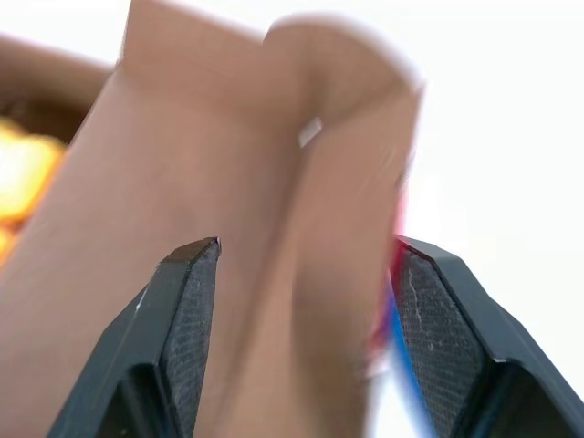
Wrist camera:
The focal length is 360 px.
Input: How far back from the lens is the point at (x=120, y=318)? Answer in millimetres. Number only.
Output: 67
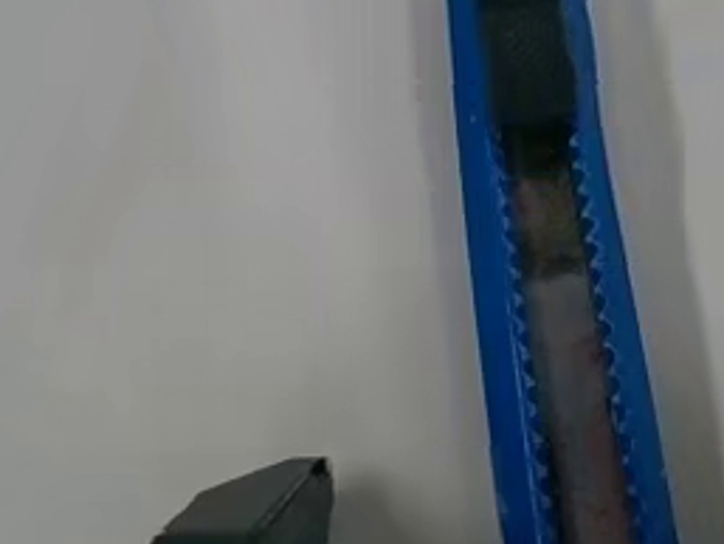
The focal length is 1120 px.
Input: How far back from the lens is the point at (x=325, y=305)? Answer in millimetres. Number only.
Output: 113
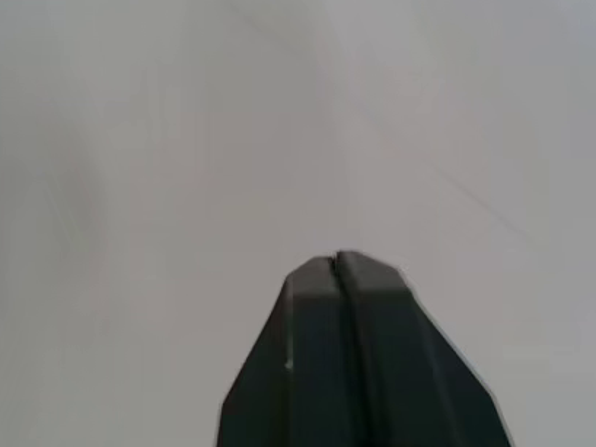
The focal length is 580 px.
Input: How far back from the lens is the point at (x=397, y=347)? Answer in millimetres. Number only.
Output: 66
